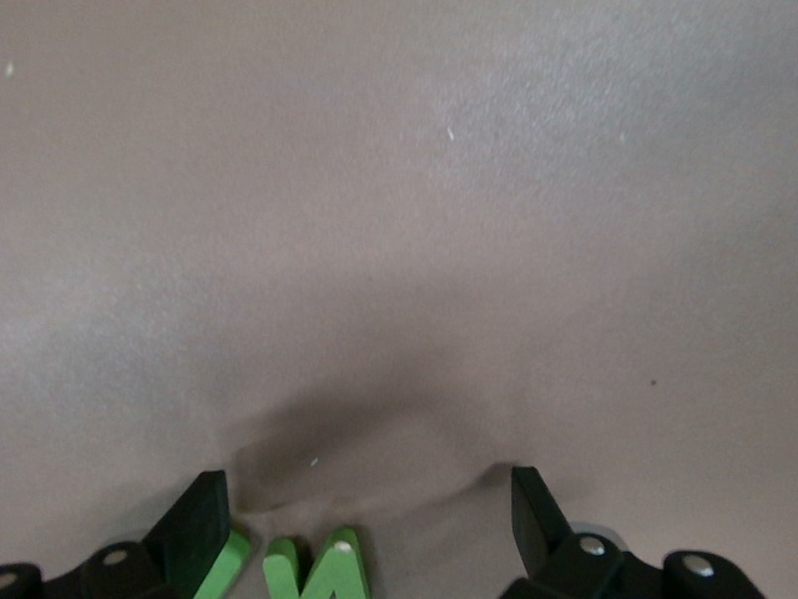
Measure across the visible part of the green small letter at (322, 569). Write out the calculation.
Physical size: about 3.1 cm
Edge pixels: (266, 579), (362, 562)
Apparent size = sqrt((362 - 266)^2 + (579 - 562)^2) = 97 px
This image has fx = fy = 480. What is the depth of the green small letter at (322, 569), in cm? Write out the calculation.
Depth = focal length * physical size / apparent size = 480 * 3.1 / 97 = 15.3 cm
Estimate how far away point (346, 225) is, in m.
0.14
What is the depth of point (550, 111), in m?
0.14
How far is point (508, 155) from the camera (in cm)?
13.9
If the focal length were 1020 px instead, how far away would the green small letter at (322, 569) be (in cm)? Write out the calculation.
Depth = focal length * physical size / apparent size = 1020 * 3.1 / 97 = 32.6 cm
